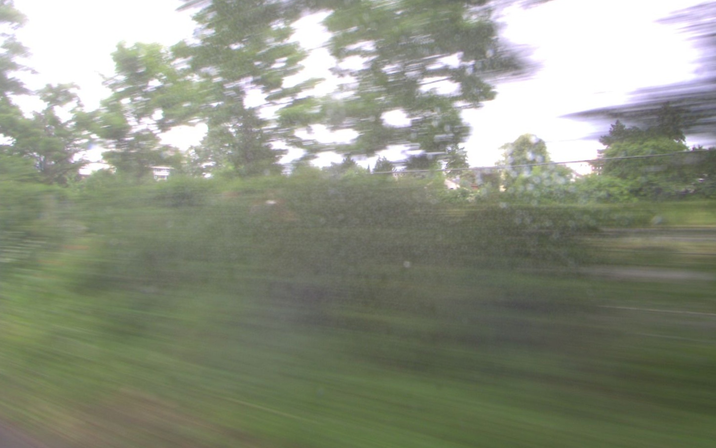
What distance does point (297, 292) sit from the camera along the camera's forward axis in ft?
12.7

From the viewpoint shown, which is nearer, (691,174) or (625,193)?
(691,174)

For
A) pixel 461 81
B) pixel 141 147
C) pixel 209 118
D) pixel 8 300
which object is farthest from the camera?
pixel 141 147

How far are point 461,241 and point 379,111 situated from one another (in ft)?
35.8

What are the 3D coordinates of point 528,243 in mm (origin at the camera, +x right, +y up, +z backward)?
(1201, -133, -3333)

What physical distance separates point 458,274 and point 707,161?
53.6 inches

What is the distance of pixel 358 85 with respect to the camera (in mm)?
4127

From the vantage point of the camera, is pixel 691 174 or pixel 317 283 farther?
pixel 317 283

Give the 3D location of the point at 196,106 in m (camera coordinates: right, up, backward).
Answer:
(-5.93, 4.16, -18.27)

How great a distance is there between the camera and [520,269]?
2837 millimetres

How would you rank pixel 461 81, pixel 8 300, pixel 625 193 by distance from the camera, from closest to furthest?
pixel 461 81 < pixel 625 193 < pixel 8 300

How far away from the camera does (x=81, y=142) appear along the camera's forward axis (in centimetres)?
2850

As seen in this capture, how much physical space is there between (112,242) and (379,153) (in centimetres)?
1440

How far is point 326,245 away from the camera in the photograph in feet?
10.8

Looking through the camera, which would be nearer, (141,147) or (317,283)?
(317,283)

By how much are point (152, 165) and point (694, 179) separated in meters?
23.8

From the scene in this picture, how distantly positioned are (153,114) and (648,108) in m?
26.5

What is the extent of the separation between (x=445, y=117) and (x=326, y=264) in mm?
1214

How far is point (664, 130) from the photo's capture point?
2143 mm

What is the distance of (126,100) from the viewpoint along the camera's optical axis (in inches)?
828

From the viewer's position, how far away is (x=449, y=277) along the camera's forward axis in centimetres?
285

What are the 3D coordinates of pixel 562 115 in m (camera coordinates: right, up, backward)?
(1.30, 0.66, -2.98)

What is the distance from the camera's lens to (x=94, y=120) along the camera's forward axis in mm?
20679
